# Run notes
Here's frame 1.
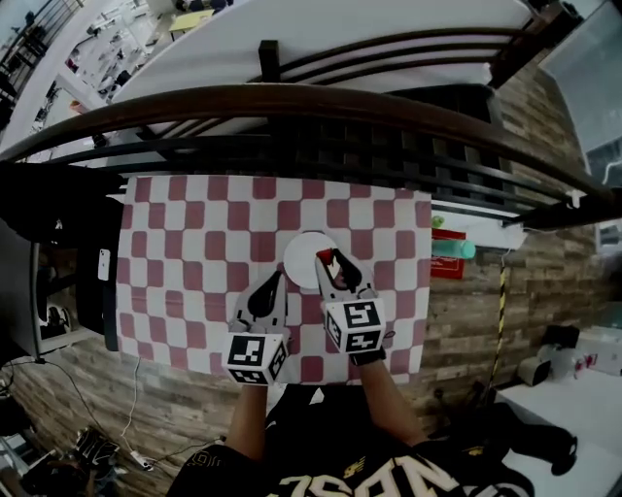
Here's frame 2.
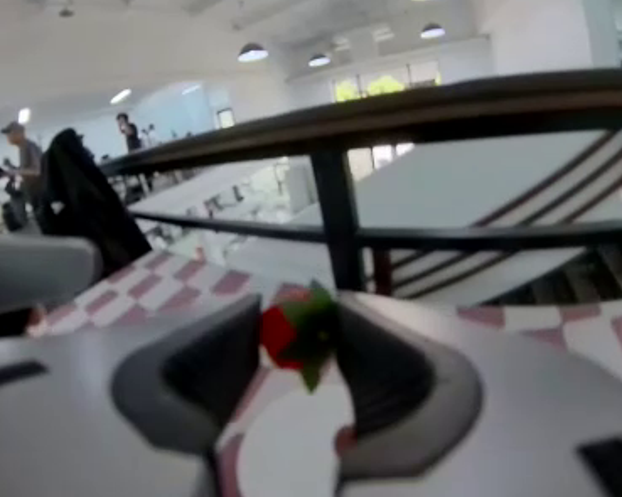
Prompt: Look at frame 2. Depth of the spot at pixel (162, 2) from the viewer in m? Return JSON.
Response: {"estimate_m": 2.77}

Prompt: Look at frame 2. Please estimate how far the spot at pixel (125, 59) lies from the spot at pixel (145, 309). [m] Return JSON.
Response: {"estimate_m": 4.98}

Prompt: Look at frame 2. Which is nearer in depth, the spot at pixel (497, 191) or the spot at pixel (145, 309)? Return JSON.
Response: {"estimate": "spot at pixel (145, 309)"}

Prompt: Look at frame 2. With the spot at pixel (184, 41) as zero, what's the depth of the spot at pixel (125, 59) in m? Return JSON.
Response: {"estimate_m": -0.62}

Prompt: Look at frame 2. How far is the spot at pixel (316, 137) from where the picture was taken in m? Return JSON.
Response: {"estimate_m": 0.35}

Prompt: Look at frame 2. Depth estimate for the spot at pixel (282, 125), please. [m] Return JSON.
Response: {"estimate_m": 0.37}

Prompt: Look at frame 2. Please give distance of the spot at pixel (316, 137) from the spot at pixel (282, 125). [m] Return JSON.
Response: {"estimate_m": 0.06}

